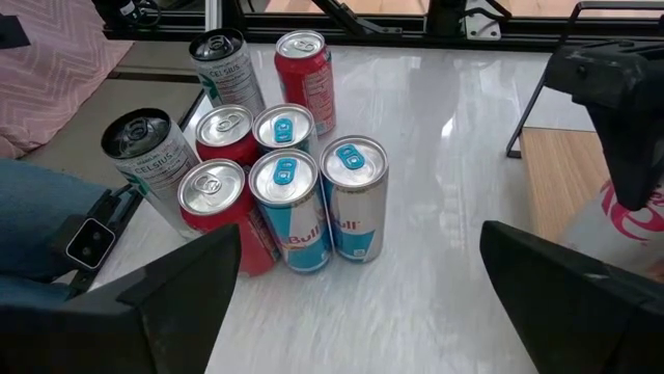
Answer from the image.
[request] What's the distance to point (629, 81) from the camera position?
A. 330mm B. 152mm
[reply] B.
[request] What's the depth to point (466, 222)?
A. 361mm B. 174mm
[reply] A.
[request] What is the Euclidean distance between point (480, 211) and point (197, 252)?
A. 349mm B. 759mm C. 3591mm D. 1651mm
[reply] A.
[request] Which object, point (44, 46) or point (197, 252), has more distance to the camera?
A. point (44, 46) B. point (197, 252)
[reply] A.
